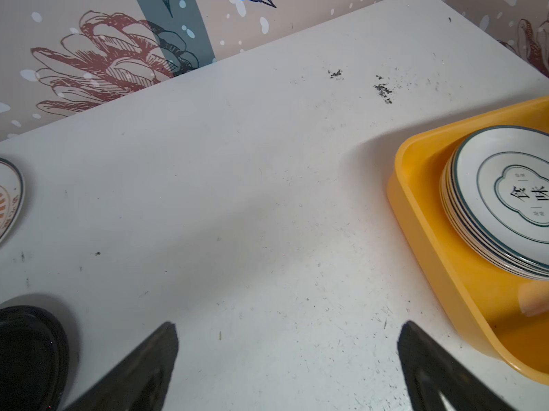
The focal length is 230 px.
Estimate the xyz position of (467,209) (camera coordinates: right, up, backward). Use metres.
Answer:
(0.222, -0.004, -0.254)

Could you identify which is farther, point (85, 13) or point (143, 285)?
point (85, 13)

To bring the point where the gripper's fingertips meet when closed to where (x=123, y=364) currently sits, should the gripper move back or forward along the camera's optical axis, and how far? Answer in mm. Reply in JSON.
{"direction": "back", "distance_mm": 21}

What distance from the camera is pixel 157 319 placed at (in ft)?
0.923

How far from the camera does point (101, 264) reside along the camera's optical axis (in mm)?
311

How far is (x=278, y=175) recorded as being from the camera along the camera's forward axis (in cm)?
34.6

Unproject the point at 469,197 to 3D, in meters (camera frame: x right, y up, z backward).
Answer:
(0.235, 0.009, -0.266)

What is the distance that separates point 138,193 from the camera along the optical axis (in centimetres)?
34.8

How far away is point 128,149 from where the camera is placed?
0.380m

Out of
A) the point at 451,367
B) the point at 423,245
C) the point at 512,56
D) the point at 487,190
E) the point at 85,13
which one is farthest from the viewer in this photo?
the point at 512,56

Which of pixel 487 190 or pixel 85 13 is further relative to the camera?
pixel 85 13

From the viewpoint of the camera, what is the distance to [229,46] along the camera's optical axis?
1.500ft

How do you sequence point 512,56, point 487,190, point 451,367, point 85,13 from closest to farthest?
point 451,367 → point 487,190 → point 85,13 → point 512,56

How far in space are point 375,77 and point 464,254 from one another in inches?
12.31

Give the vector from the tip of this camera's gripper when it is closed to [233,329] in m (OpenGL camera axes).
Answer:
(-0.051, -0.084, -0.177)

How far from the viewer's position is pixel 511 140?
294mm

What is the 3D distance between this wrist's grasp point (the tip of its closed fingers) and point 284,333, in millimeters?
192

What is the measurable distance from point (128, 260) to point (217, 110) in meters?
0.254

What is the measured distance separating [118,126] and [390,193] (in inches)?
17.17

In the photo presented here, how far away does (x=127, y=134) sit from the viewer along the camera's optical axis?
0.391m

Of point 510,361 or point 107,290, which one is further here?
point 107,290

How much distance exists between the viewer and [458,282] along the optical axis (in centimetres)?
20.7

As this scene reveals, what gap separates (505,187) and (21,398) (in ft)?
1.911

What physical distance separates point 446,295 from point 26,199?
1.840 feet

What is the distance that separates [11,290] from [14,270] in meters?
0.024

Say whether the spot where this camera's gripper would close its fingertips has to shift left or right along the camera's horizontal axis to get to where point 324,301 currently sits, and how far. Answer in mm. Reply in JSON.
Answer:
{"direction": "right", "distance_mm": 56}

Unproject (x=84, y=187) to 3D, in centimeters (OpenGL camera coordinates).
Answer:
(-27.9, 2.5, -35.7)
